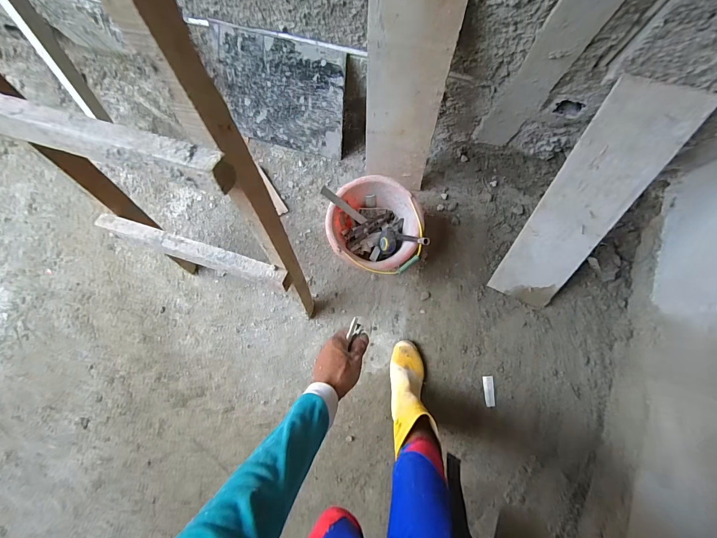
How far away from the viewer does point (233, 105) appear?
124.2cm

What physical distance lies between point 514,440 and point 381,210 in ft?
2.987

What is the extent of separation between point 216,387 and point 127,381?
0.322 metres

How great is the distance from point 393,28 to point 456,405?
1.104 m

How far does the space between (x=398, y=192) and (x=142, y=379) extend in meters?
1.105

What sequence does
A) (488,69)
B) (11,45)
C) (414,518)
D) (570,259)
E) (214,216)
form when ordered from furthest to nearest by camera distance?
(11,45), (214,216), (570,259), (488,69), (414,518)

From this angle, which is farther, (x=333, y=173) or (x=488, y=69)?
(x=333, y=173)

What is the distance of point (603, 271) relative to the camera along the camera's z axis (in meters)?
1.181

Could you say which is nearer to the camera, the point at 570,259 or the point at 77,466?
the point at 570,259

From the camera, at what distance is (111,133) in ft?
1.614

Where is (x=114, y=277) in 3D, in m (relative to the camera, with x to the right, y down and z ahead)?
(-0.916, 0.033, 1.338)

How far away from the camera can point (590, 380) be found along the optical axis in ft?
3.919

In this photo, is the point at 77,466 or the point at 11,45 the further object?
the point at 11,45

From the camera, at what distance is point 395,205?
119.7 centimetres

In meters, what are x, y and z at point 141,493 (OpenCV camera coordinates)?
(-0.741, 0.768, 1.222)

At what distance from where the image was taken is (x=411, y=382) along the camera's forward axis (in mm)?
1137

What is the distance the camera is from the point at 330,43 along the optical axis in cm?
96.4

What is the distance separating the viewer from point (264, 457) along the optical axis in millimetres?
400

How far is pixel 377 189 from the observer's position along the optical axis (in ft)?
3.749

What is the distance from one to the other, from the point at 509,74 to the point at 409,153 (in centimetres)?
36.0

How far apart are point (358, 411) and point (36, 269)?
4.350 feet

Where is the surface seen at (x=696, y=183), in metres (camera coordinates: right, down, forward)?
(0.947, -0.239, 0.975)

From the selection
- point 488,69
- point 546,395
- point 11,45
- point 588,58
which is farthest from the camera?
point 11,45
